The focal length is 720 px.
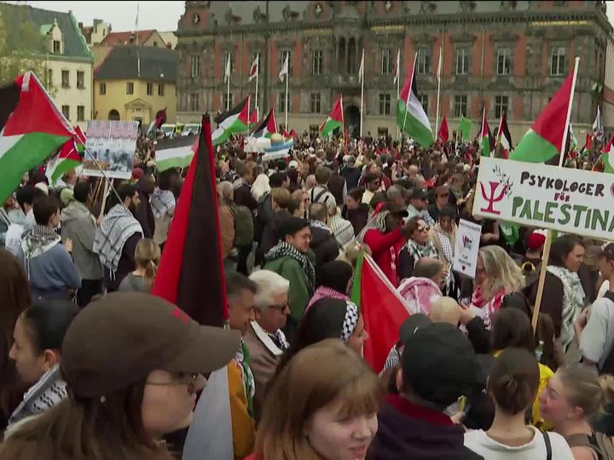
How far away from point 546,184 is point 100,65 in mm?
72810

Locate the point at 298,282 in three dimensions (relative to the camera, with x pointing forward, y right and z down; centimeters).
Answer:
(580, -7, 42)

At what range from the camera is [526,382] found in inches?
123

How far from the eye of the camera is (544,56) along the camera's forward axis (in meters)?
53.1

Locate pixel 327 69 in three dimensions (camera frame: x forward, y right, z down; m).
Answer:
(59.88, 1.66, -13.31)

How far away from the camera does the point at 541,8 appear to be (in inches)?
2108

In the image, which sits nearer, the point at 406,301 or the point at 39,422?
the point at 39,422

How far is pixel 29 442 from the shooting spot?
1.88 m

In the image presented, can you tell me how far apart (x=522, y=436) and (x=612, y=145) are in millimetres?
12051

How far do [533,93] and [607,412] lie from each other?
174 feet

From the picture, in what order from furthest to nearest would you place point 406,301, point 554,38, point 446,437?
point 554,38 > point 406,301 > point 446,437

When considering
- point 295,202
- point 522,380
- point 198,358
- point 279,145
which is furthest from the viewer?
point 279,145

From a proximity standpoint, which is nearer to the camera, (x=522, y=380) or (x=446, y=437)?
(x=446, y=437)

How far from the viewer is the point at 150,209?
917cm

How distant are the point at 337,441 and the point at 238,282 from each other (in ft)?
5.61

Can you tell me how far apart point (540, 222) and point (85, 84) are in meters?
66.0

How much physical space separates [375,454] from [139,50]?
254 ft

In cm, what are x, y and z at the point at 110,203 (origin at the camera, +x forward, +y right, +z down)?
(912, -248, -34)

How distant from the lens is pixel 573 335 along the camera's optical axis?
6051 mm

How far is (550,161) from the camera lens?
716 centimetres

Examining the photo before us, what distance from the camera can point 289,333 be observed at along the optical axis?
5.92 metres

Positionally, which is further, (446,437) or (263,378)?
(263,378)

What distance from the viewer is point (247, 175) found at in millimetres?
11957
